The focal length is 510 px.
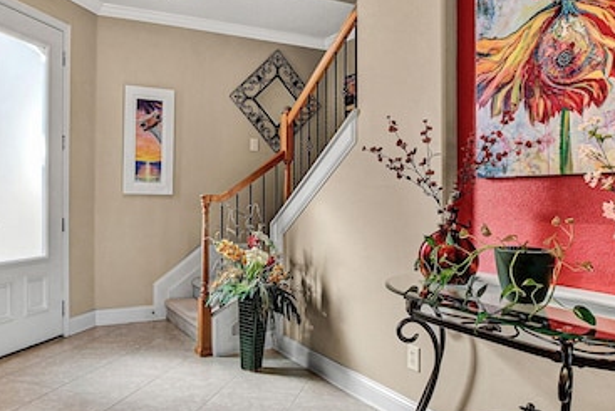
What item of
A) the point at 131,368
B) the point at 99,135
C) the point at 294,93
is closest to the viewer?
the point at 131,368

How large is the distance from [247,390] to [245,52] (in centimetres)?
320

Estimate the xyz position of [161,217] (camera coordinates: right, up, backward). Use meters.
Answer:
(-1.31, -0.10, -4.49)

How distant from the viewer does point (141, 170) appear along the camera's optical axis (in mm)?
4377

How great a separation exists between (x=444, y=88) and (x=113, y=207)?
3.03m

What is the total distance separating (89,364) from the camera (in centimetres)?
326

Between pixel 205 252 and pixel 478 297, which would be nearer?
pixel 478 297

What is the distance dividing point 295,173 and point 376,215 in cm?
247

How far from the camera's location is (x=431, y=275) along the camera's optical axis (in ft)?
6.13

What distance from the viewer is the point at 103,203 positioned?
13.9 ft

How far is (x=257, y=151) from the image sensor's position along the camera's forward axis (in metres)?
5.00

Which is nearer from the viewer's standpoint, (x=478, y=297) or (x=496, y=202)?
(x=478, y=297)

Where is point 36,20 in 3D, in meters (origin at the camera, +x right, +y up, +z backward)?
(-1.97, 1.34, -3.54)

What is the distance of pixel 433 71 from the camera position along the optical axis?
240cm

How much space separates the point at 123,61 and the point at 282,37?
1595 mm

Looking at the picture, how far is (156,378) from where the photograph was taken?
306cm

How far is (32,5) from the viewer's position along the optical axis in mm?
3494

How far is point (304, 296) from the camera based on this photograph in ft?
11.3

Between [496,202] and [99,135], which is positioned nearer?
[496,202]

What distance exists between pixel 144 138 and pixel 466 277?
3.22m

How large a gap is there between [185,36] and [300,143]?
152cm

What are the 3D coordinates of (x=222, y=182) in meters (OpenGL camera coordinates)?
(-0.82, 0.22, -4.80)

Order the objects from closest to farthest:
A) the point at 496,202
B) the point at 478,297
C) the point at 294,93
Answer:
the point at 478,297 < the point at 496,202 < the point at 294,93
